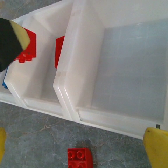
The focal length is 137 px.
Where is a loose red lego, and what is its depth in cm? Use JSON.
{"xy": [80, 158], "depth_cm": 19.0}
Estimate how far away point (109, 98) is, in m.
0.21
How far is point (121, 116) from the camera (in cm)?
15.3
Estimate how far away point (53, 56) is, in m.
0.30
